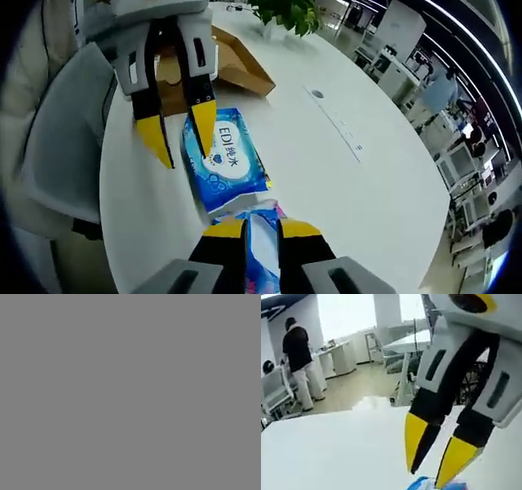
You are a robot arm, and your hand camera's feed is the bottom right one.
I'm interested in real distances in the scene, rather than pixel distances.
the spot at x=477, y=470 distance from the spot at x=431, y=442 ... 221 mm.
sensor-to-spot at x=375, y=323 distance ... 4395 mm.
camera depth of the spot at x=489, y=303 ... 97 mm.
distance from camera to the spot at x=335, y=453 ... 502 mm.
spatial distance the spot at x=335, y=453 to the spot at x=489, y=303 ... 487 mm.
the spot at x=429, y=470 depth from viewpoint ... 359 mm.
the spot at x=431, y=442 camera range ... 164 mm.
